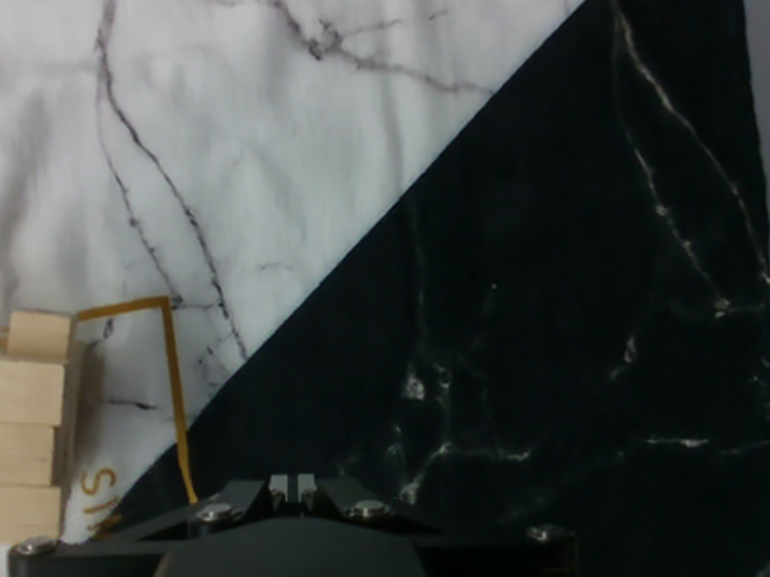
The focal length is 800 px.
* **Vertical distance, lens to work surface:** 0.418 m.
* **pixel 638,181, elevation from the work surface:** 0.000 m.
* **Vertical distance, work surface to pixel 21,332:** 0.070 m.
